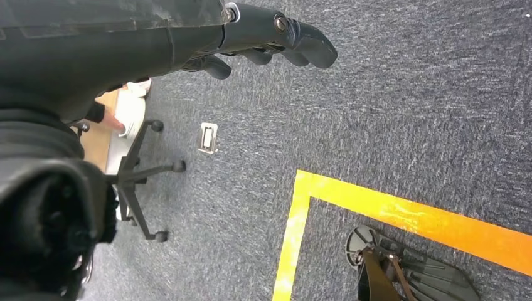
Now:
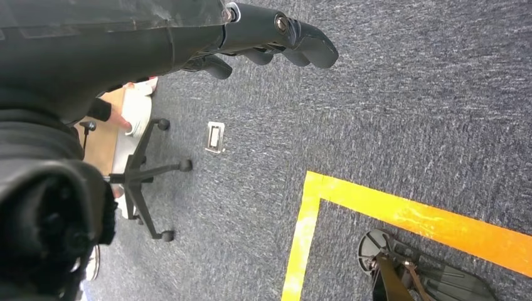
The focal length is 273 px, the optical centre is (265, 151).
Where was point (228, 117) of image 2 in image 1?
[221, 118]
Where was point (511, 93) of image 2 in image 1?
[487, 93]
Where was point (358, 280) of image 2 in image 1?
[346, 275]
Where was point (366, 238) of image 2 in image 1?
[354, 234]
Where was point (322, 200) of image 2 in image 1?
[311, 198]
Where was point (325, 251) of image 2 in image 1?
[315, 248]
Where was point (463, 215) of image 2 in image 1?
[444, 209]
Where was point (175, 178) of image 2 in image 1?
[169, 179]
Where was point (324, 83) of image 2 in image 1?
[313, 84]
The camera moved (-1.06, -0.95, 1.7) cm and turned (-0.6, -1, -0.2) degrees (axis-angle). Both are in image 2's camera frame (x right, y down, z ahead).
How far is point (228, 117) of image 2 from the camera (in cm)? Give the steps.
Same point in image 1: (221, 118)
Lens distortion: small
Without the rotation = (221, 118) rotated by (0.6, 1, 0.2) degrees = (226, 115)
Shift in x = 226 - 228 = -2 px, too small to triangulate
Estimated depth ≈ 95.1 cm
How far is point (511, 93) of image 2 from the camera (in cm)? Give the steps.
Same point in image 1: (487, 93)
Lens distortion: small
Without the rotation = (487, 93) rotated by (0.6, 1, 0.2) degrees = (496, 90)
Shift in x = 496 - 511 = -15 px
Pixels from centre = 496 - 265 = 231 px
Depth = (focal length * move right - pixels from centre * move ahead) / shift = (273 * (-1.06) - 231 * 1.7) / (-15) = (-289.38 - 392.7) / (-15) = -682.08 / (-15) = 45.5 cm
